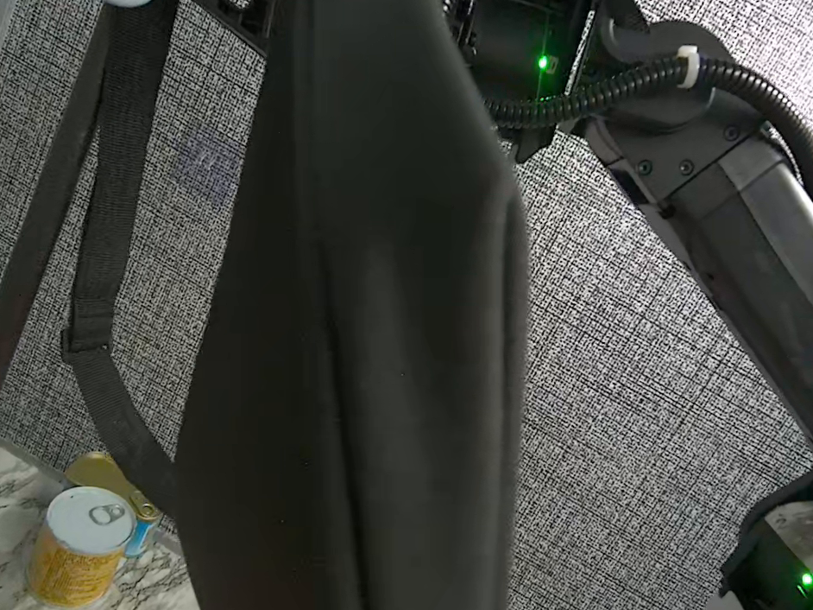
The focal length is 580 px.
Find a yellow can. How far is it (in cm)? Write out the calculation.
Location: (78, 546)
Edge pixels: (39, 534), (119, 562)
Apparent span = √((119 − 39)² + (562 − 534)²) = 85 px
Real span ≈ 6.7 cm
Depth = focal length × real span / apparent span = 580 × 6.7 / 85 = 45.7 cm
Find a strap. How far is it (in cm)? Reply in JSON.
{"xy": [141, 28], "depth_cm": 26.3}
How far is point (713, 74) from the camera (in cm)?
24.4
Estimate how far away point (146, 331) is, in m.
0.635
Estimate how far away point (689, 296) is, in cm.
57.0
